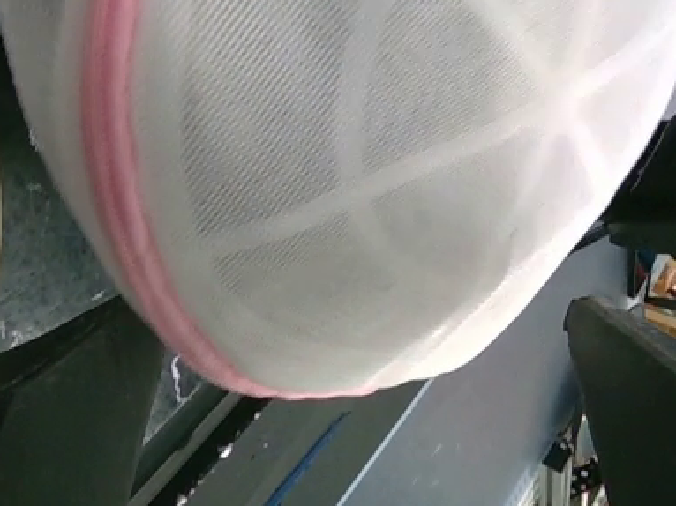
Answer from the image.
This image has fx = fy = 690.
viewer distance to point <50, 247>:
21.3 centimetres
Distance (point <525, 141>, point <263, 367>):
6.4 centimetres
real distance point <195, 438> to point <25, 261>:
12.6 centimetres
